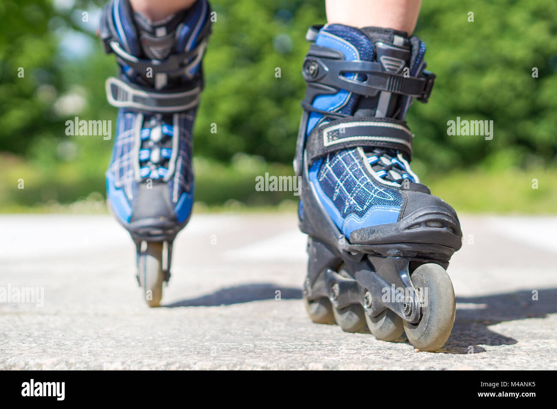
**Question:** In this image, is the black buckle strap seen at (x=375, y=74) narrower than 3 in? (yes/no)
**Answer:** yes

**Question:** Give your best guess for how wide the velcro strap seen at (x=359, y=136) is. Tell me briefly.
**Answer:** 1.2 in

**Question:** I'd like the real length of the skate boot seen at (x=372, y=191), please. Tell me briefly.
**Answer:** I make the skate boot seen at (x=372, y=191) about 12.9 in.

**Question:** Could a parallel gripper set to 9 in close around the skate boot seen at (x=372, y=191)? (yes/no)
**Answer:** yes

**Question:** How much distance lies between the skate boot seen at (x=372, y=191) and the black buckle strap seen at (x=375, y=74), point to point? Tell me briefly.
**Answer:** I get 5.0 in.

